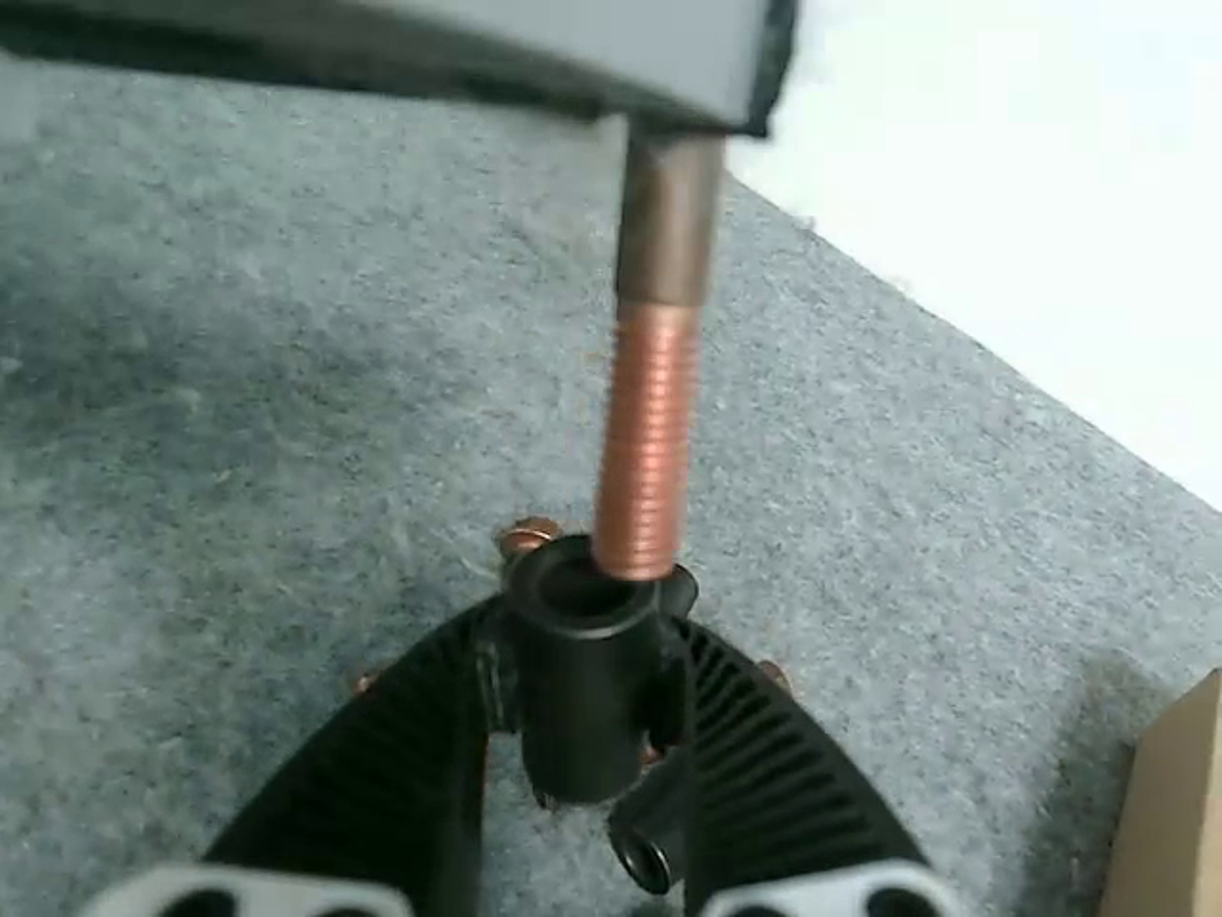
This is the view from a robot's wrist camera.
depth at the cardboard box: 215 millimetres.
